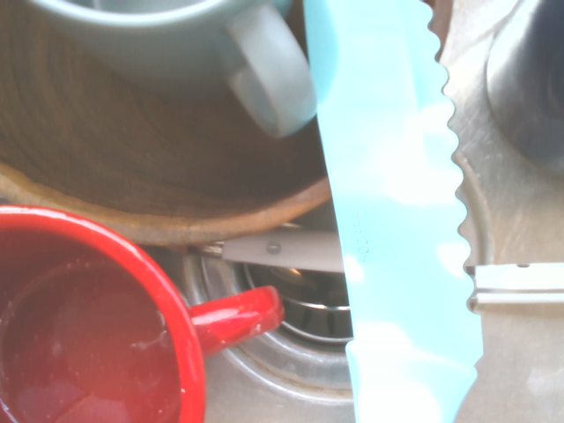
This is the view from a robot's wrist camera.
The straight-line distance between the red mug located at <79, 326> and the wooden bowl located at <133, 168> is 6.5 centimetres.
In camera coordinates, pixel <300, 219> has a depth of 21.8 centimetres.
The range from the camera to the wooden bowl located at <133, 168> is 21.3 centimetres.
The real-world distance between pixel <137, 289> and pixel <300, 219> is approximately 7.0 centimetres.
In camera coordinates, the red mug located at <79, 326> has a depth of 21.1 centimetres.
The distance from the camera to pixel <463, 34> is 22.0 centimetres.
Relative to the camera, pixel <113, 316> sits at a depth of 21.2 centimetres.
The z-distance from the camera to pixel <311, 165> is 21.3 centimetres.
